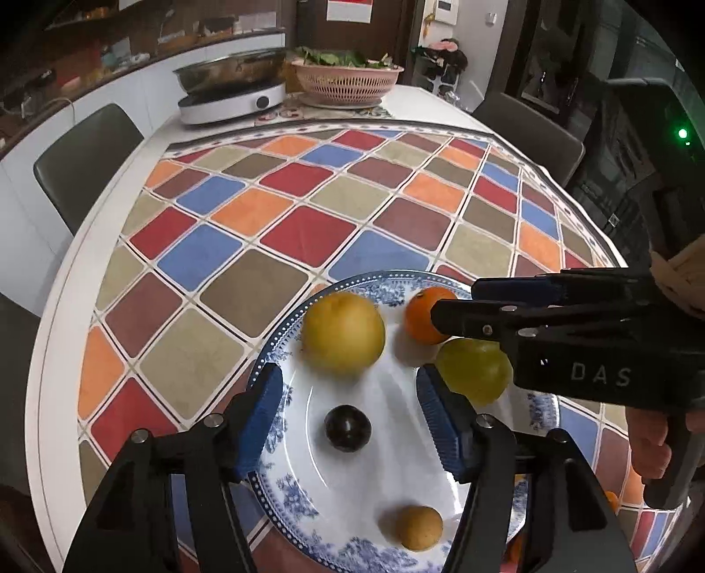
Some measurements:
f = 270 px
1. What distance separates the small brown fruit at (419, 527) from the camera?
It's 3.9 in away.
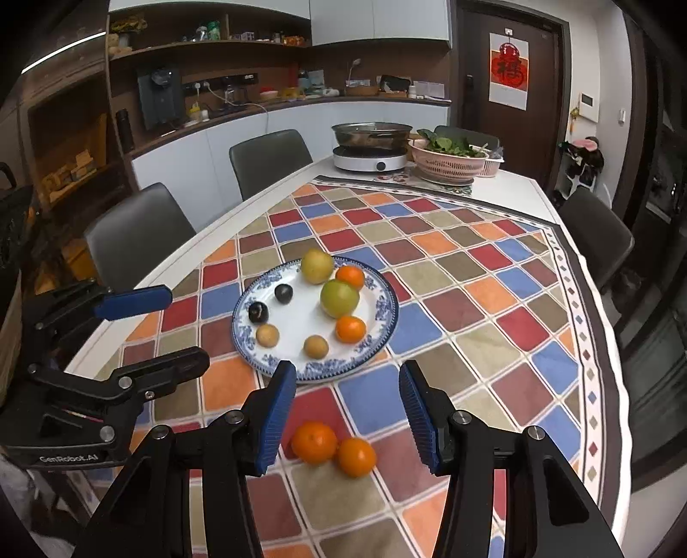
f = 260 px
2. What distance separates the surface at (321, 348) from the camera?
It's 11.0 in away.
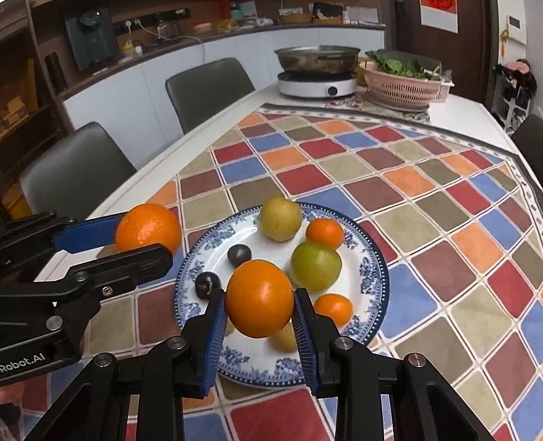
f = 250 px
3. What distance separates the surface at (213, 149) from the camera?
It's 19.4 in away.
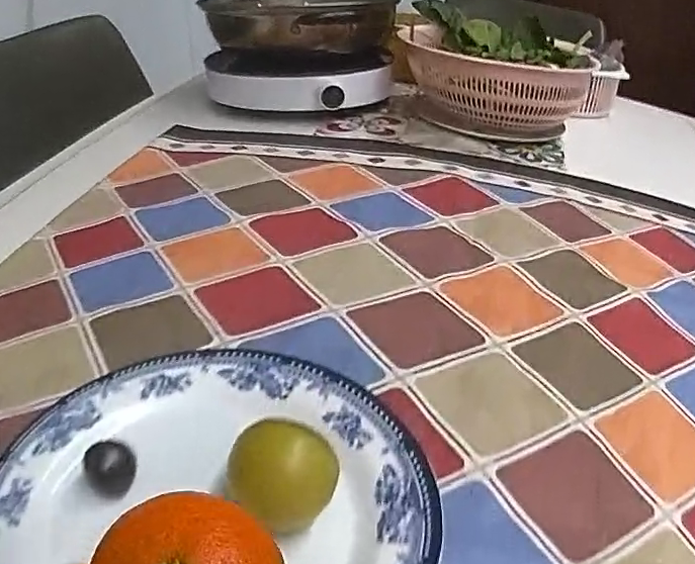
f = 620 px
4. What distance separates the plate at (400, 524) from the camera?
It's 10.1 in away.
